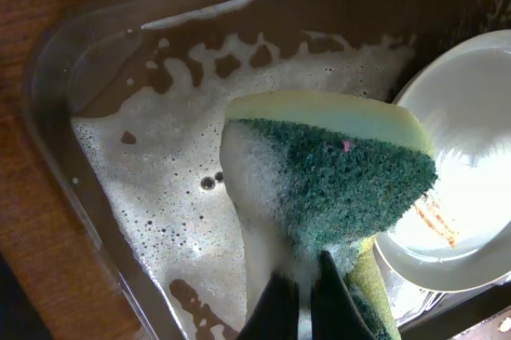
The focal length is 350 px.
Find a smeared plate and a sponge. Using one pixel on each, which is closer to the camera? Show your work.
Smeared plate: at (498, 98), depth ≈ 24.8 cm
Sponge: at (327, 165), depth ≈ 8.8 cm
Depths: 8.8 < 24.8
Answer: sponge
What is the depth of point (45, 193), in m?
0.180
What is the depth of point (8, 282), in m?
0.184
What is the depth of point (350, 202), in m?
0.091
